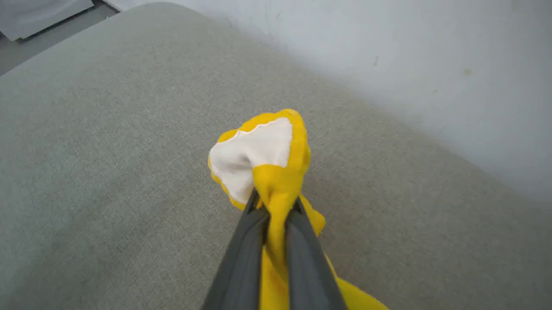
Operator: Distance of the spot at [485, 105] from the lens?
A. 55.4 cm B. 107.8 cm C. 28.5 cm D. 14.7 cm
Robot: C
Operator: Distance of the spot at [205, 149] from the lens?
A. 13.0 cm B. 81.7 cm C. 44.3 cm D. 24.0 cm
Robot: D
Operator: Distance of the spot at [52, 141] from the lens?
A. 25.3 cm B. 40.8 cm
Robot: A
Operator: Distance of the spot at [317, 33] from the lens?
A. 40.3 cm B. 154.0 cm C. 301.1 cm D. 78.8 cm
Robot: A
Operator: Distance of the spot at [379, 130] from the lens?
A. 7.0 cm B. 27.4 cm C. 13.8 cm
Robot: B
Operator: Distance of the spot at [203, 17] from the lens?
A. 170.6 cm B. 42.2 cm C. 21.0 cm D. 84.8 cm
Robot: B
